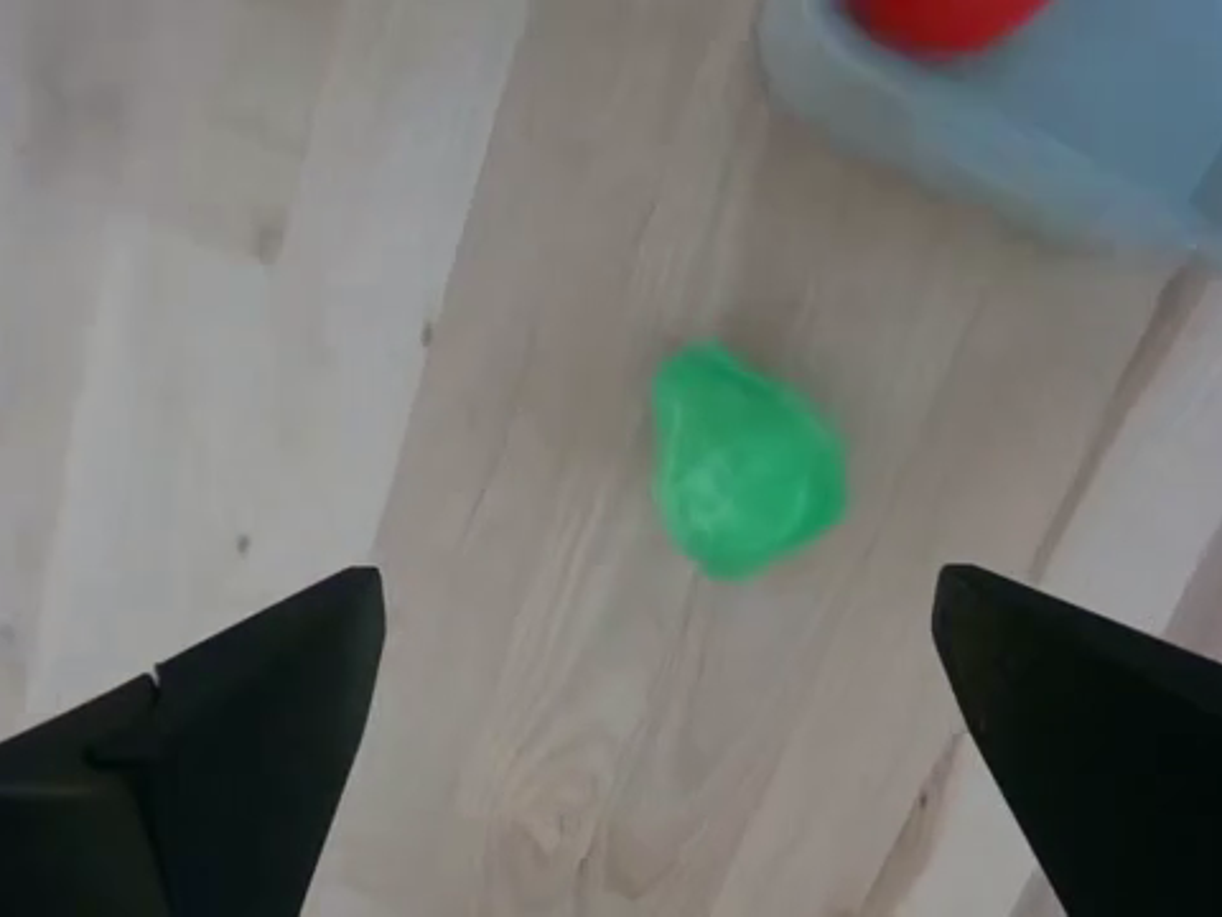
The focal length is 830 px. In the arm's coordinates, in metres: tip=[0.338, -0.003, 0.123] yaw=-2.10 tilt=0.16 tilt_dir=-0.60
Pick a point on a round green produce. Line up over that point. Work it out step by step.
Round green produce: at (752, 454)
Where the gripper would land: (624, 447)
Gap right in the image ≈ 0.028 m
Gap up in the image ≈ 0.005 m
Image right, in the arm's axes = (cos(yaw), sin(yaw)) = (cos(-2.10), sin(-2.10)) = (-0.505, -0.863)
Image up, in the arm's axes = (-sin(yaw), cos(yaw)) = (0.863, -0.505)
Move = gap right × image right + gap up × image up = 0.028 × (-0.505, -0.863) + 0.005 × (0.863, -0.505) = (-0.010, -0.027) m
Target = tip + move = (0.338, -0.003) + (-0.010, -0.027) = (0.328, -0.030) m
Distance to move = √((-0.010)² + (-0.027)²) = 0.029 m
Lined up before moving (within 0.02 m)? 0.029 ≥ 0.02, so no
